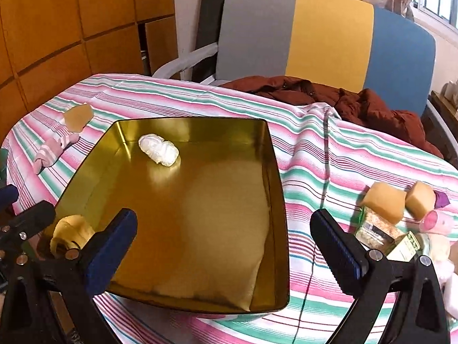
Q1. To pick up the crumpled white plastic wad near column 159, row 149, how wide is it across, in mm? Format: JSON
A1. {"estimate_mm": 38}

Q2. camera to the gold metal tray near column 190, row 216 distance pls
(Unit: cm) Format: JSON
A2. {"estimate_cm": 25}

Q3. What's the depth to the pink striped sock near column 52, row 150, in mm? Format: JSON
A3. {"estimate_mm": 327}

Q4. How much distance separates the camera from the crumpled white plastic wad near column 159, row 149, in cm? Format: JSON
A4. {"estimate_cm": 30}

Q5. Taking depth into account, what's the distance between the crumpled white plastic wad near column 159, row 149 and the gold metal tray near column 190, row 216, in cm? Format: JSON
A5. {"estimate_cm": 11}

